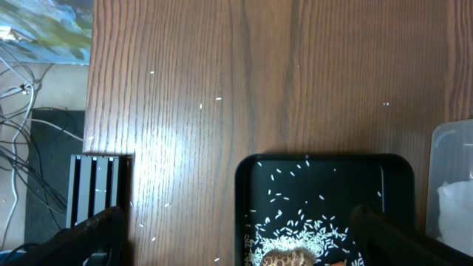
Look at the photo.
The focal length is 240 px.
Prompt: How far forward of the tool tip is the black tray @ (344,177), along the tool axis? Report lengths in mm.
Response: 164 mm

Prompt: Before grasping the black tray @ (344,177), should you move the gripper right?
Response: Yes

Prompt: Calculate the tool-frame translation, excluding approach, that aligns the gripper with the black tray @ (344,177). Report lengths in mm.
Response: Right 127 mm, then down 101 mm

